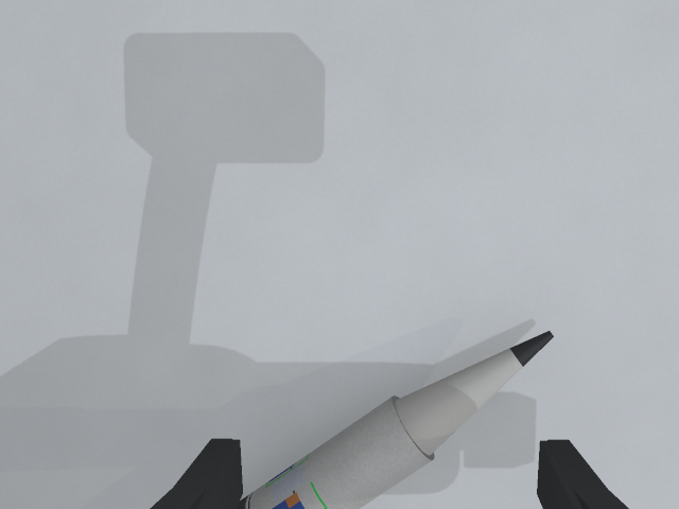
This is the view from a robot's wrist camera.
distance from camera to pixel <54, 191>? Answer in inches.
5.9 inches
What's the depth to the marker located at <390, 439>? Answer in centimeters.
13.3 centimeters
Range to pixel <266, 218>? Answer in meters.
0.145 meters
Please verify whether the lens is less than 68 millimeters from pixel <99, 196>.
no
